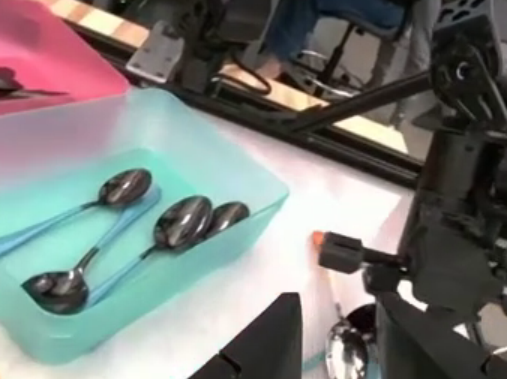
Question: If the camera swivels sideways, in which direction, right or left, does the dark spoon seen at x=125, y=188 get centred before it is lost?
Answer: left

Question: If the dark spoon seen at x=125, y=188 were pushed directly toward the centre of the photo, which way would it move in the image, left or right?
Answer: right

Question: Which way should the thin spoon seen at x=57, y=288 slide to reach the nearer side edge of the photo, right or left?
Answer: left

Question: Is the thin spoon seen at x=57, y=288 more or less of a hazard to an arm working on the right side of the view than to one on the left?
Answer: less

